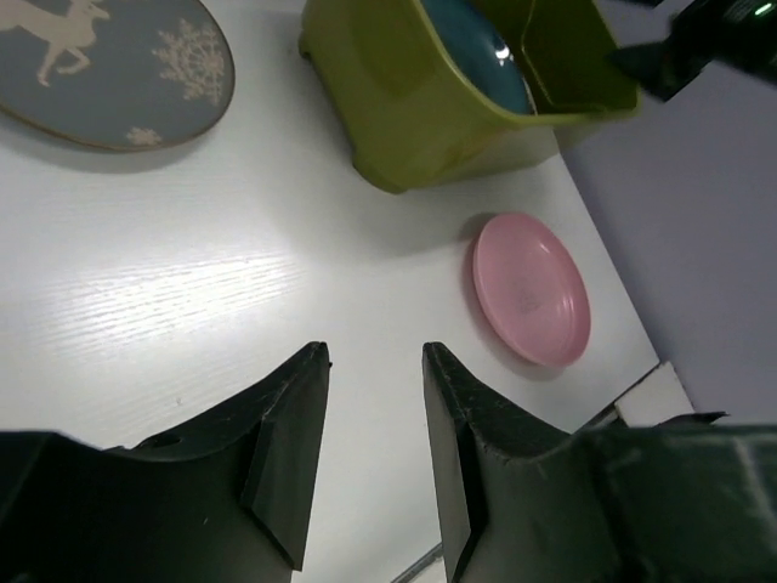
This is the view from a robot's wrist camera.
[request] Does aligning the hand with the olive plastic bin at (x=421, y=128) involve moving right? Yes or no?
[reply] yes
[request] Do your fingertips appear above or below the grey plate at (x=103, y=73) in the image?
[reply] The fingertips appear below the grey plate at (x=103, y=73) in the image.
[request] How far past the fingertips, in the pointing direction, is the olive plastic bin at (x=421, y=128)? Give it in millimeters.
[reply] Along the gripper's pointing direction, the olive plastic bin at (x=421, y=128) lies ahead of the fingertips by 298 millimeters.
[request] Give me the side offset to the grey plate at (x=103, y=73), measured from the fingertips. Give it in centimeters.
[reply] The side offset from the fingertips to the grey plate at (x=103, y=73) works out to 21.7 centimeters left.
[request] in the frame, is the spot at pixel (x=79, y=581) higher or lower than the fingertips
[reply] The spot at pixel (x=79, y=581) is lower in the frame.
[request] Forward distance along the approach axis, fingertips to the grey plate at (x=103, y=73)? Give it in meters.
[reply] In the pointing direction, the distance still to close between the jaws and the grey plate at (x=103, y=73) is 0.285 meters.
